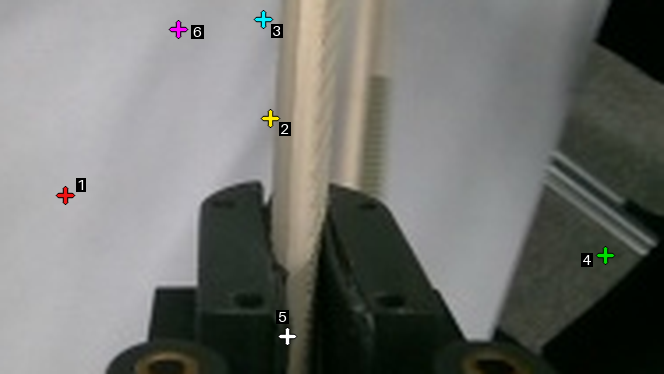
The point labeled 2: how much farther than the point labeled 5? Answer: 13.5 centimeters.
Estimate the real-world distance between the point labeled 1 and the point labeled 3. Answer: 9.4 centimeters.
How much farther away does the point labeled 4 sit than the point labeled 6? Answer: 115.4 centimeters.
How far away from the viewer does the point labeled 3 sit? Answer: 24.0 centimeters.
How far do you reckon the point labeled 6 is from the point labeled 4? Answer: 126.7 centimeters.
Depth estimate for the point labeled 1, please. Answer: 17.7 centimeters.
